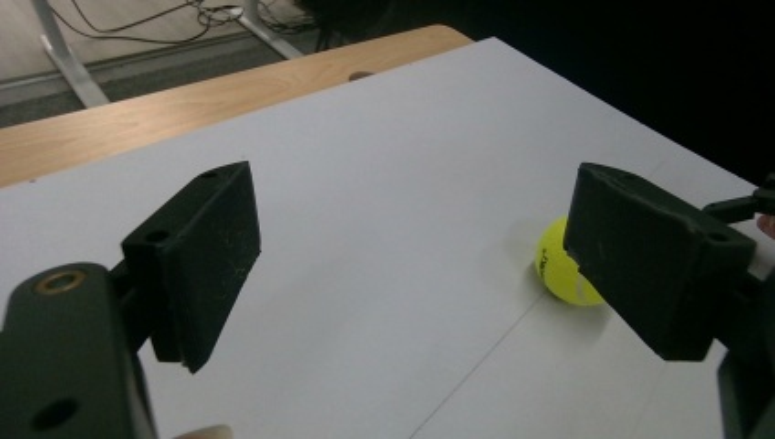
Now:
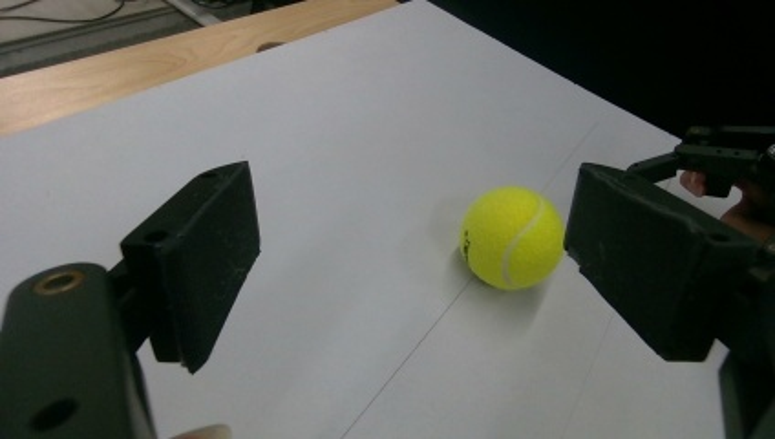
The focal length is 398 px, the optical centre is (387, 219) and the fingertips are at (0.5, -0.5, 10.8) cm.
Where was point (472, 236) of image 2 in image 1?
[550, 253]
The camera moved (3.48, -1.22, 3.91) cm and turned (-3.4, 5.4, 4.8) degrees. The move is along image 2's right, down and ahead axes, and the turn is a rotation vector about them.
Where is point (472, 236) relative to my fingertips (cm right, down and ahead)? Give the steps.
Match in image 1: (550, 253)
Lens distortion: small
With the camera's turn undone = (550, 253) rotated by (3.4, -5.4, -4.8) degrees = (509, 217)
Parallax in x = 509 - 472 = 37 px
Pixels from centre = 509 - 387 = 122 px
Depth = (focal length * move right - pixels from centre * move ahead) / parallax = (398 * 3.48 - 122 * 3.91) / 37 = (1385.04 - 477.02) / 37 = 908.02 / 37 = 24.5 cm
Right of the camera = (x - centre x) * depth / focal length = (472 - 387) * 24.5 / 398 = 5.2 cm
Down from the camera = (y - centre y) * depth / focal length = (236 - 219) * 24.5 / 398 = 1.0 cm
From the fingertips = (right, down, depth) - fingertips = (5.2, 1.0, 24.5) - (0.5, -0.5, 10.8) = (4.7, 1.5, 13.7) cm
If I closed now, would that point be between the fingertips? no
